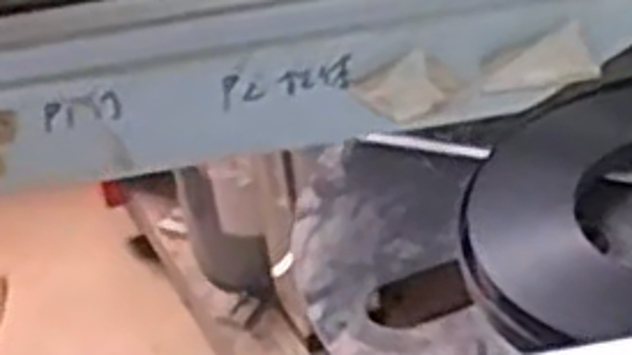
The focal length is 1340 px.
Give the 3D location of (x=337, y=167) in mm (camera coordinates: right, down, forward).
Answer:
(20, -9, 1216)

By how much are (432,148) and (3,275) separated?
5.412 feet

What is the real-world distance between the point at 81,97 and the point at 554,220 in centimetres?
52.9

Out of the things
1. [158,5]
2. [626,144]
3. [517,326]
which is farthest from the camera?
[626,144]

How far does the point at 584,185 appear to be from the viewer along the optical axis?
1129 mm

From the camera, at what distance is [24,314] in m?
2.743

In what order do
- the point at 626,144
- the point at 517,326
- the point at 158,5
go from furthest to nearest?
the point at 626,144 → the point at 517,326 → the point at 158,5

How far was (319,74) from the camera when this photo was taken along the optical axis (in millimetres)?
669

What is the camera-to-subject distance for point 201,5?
65.0 centimetres

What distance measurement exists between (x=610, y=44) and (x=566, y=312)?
412 millimetres

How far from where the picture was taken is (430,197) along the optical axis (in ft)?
3.769

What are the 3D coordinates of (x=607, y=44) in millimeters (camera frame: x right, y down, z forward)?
(146, -67, 662)

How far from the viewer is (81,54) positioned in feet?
2.160

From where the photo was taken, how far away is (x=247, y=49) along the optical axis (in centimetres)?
66.3

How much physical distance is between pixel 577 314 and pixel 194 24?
0.494 meters

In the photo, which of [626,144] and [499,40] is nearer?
[499,40]

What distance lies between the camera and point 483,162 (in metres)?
1.165

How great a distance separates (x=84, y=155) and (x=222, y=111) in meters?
0.076

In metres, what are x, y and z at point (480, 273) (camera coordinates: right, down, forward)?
(0.133, 0.077, 1.073)

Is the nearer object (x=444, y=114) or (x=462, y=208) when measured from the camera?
(x=444, y=114)

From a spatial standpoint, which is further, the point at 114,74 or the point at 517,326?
the point at 517,326

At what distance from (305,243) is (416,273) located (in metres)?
0.105

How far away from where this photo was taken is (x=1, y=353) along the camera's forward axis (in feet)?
8.914
